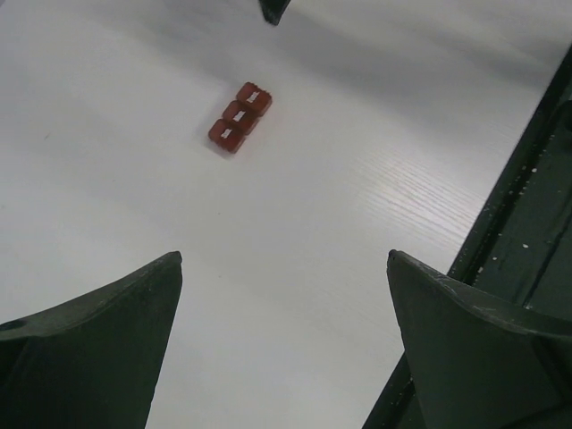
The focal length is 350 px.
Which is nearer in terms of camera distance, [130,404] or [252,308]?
[130,404]

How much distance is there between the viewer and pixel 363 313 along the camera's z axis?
401 millimetres

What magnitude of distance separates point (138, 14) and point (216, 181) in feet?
0.87

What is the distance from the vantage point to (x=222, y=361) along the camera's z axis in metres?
0.40

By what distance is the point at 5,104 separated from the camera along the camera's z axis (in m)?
0.47

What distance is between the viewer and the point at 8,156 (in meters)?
0.46

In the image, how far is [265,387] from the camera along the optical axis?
39.6cm

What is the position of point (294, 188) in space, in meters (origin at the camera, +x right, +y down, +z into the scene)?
(0.007, -0.035, 0.426)

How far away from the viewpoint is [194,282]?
0.42 m

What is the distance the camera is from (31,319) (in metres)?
0.09

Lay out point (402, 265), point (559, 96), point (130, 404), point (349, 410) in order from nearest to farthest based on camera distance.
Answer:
point (130, 404)
point (402, 265)
point (349, 410)
point (559, 96)

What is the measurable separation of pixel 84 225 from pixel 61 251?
4.3 centimetres

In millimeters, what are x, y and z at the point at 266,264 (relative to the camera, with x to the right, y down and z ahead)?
(-27, 56, 416)

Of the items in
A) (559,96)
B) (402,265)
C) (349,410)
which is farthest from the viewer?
(559,96)

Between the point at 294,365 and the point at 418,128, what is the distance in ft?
1.04

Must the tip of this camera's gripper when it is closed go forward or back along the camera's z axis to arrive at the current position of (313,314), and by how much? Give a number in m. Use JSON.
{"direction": "forward", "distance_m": 0.255}

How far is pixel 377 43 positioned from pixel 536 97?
0.674 feet

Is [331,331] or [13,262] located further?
[13,262]

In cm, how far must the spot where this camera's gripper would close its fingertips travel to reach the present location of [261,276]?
27.2

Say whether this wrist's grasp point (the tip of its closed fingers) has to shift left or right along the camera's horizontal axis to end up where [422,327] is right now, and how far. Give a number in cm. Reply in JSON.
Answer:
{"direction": "right", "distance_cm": 4.4}

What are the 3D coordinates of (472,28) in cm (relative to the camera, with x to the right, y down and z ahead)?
(23.3, -24.0, 43.9)

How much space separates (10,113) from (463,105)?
59.2cm

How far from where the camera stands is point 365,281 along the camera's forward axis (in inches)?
15.97

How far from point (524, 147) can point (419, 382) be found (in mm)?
414

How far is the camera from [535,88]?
42.4cm

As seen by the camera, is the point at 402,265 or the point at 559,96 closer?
the point at 402,265

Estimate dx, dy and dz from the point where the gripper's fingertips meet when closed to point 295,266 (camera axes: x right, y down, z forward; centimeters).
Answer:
(0.9, 4.1, 26.4)
